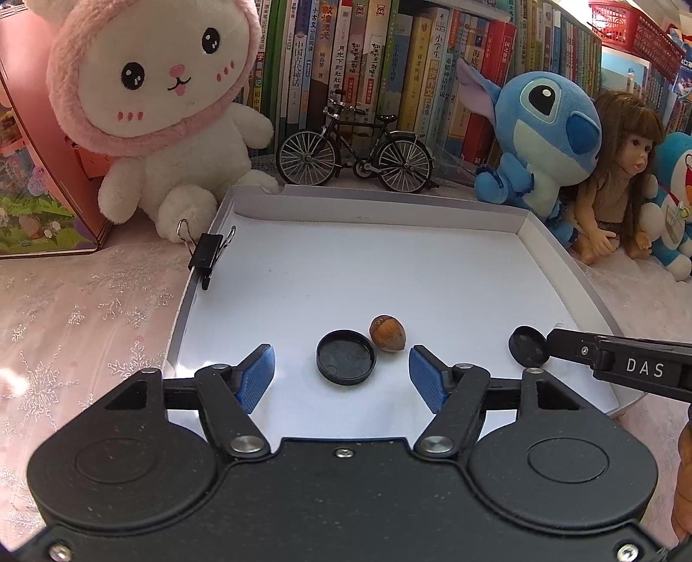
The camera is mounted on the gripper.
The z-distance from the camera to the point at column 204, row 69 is 0.166 metres.
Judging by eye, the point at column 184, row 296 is 0.161 metres from the camera.
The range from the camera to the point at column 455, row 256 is 0.270 metres.
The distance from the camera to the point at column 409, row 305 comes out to 0.221 metres.
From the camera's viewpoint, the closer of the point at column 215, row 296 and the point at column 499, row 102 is the point at column 215, row 296.
